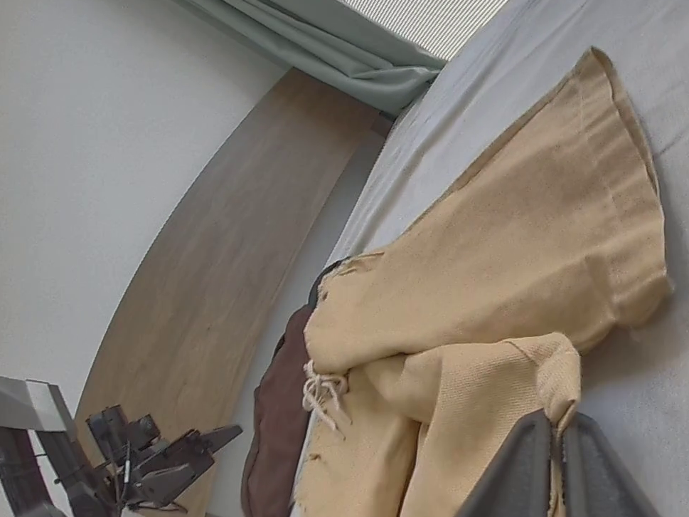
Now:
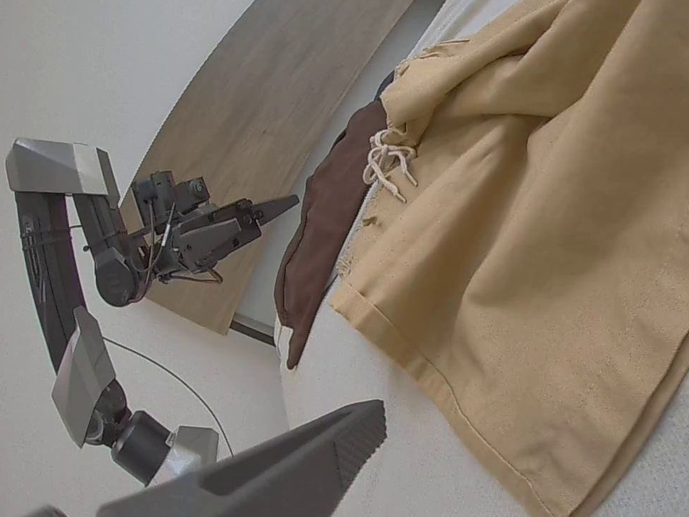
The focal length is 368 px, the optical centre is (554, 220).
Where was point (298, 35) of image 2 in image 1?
[232, 226]
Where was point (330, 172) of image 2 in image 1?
[274, 386]
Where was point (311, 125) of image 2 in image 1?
[254, 317]
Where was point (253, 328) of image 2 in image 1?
out of view
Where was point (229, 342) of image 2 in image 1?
out of view
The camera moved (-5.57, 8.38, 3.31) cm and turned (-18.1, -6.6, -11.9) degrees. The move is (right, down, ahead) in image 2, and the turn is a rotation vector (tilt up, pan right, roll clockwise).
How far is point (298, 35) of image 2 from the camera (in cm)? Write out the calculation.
Match in image 1: (232, 226)
Lens distortion: too large to triangulate
Depth ≈ 84.7 cm
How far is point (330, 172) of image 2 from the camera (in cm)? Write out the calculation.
Match in image 1: (274, 386)
Lens distortion: too large to triangulate
Depth ≈ 51.5 cm
